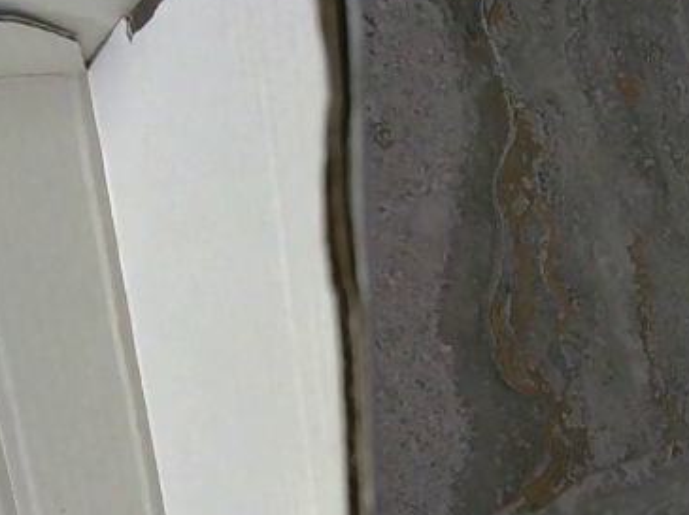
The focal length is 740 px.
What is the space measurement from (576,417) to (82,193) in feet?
0.54

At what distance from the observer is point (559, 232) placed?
0.23 m

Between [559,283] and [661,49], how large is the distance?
78mm

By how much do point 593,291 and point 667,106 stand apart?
6.2cm

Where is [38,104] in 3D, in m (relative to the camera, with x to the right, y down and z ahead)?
(-0.078, -0.039, 0.194)

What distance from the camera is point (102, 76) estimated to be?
193mm

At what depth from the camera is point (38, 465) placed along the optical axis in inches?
7.73

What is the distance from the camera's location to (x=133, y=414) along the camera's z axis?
0.665 feet

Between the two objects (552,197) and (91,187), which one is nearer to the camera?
(91,187)

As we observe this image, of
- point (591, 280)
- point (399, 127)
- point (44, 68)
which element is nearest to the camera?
point (44, 68)

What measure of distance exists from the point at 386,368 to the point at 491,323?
36mm

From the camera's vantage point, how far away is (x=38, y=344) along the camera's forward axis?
0.20 m

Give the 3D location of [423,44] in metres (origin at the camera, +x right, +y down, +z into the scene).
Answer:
(0.022, -0.059, 0.212)

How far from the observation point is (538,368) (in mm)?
230

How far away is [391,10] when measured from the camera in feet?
0.69

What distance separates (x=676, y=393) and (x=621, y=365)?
2.5 cm

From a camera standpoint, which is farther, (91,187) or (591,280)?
(591,280)

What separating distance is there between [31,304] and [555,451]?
0.540ft

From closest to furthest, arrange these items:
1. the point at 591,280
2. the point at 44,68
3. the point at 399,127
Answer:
the point at 44,68 < the point at 399,127 < the point at 591,280

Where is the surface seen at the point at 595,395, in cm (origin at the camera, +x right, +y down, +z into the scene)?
(8.2, 4.5, 23.6)

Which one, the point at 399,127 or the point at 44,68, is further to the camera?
the point at 399,127

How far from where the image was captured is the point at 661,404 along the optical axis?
243mm

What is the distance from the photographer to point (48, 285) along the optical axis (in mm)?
196
